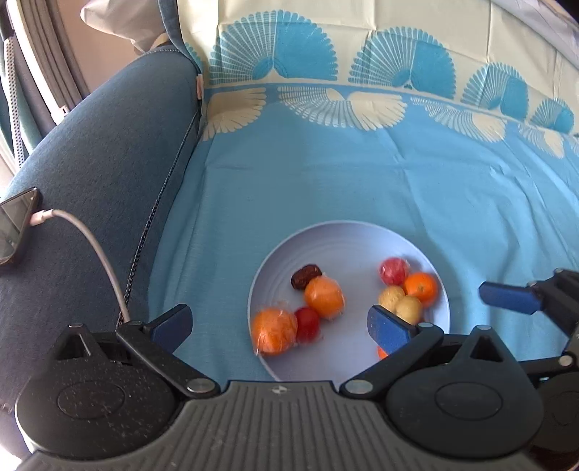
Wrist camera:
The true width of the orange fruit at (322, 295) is 1.6 in.
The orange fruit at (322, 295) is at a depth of 9.3 in.
